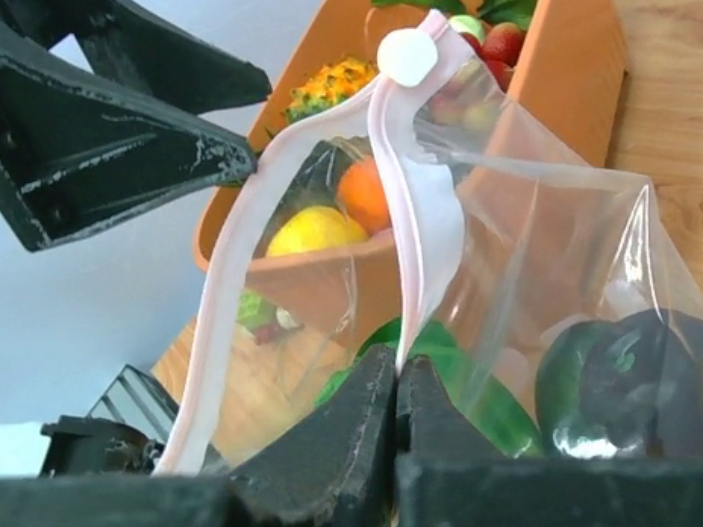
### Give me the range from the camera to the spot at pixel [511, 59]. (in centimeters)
56.3 cm

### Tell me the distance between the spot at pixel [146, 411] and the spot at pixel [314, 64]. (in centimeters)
42.2 cm

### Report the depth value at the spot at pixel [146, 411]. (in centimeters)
75.0 cm

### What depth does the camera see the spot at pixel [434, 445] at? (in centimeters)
8.7 cm

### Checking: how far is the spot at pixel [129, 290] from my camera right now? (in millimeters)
817 mm

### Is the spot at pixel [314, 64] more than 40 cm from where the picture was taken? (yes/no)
yes

